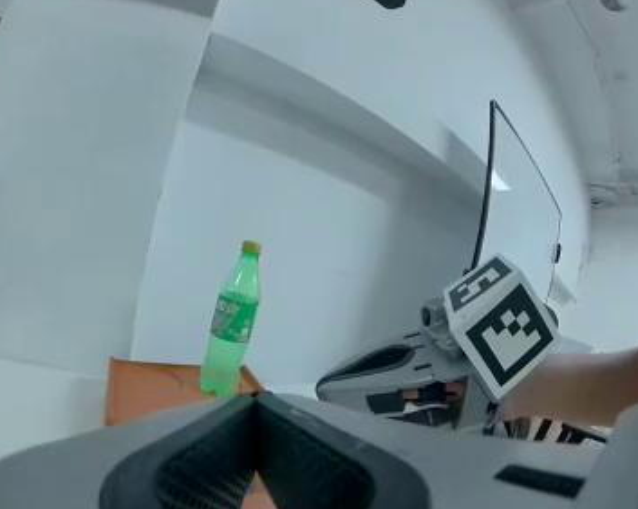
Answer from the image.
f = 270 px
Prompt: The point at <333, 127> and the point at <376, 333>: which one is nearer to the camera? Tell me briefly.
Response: The point at <333, 127> is closer to the camera.

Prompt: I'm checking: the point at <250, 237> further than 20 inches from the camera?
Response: yes

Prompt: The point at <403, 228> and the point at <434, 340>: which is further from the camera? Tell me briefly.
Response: Probably the point at <403, 228>.

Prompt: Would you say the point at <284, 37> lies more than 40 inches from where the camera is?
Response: no

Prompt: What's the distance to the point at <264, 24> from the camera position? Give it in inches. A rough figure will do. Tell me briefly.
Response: Close to 20 inches.

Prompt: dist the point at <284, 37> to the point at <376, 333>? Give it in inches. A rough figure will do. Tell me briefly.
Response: roughly 39 inches

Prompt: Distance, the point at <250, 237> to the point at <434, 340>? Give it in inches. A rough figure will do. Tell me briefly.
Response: Approximately 22 inches.

